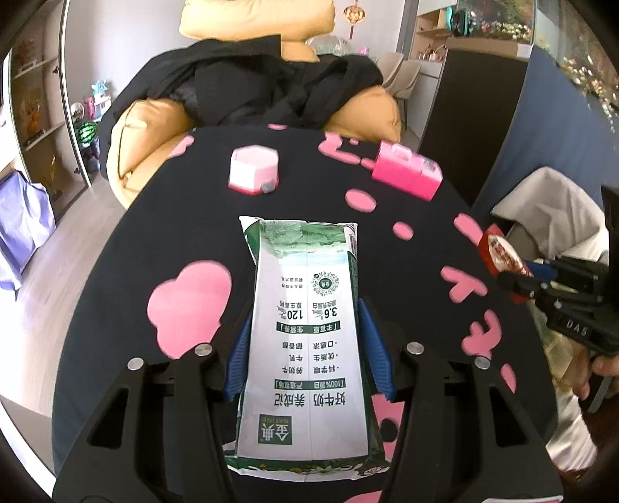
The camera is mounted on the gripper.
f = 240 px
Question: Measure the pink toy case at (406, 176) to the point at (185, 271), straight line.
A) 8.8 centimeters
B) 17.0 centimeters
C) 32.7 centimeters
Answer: C

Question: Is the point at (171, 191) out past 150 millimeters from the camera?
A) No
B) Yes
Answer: B

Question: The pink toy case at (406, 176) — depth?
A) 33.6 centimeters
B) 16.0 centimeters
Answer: A

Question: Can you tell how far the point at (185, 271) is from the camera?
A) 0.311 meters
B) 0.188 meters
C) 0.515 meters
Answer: B

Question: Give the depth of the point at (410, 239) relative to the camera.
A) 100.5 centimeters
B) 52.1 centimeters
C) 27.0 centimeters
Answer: C

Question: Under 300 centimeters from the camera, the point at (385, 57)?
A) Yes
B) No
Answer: A

